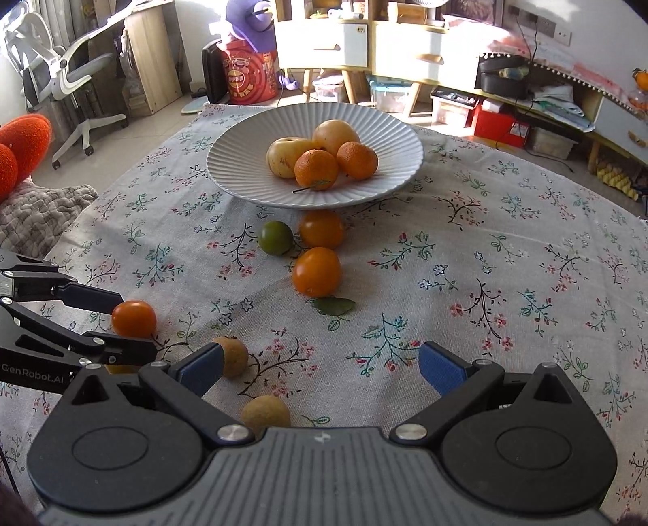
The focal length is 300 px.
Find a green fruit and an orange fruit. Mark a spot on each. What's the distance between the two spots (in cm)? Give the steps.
Green fruit: pixel (275, 238), depth ≈ 22.4 cm
Orange fruit: pixel (316, 168), depth ≈ 23.7 cm
Gap in the image plane ≈ 6.7 cm
Depth gap = 23.7 - 22.4 = 1.3 cm
Straight-line distance = sqrt(gap in the image plane^2 + depth gap^2) = sqrt(6.7^2 + 1.3^2) = 6.8 cm
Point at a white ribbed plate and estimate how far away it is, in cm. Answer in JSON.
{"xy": [237, 167], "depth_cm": 27.2}
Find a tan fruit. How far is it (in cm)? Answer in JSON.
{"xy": [284, 152], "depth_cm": 25.7}
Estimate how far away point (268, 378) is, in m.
0.17
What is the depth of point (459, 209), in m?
0.25
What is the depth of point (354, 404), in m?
0.16
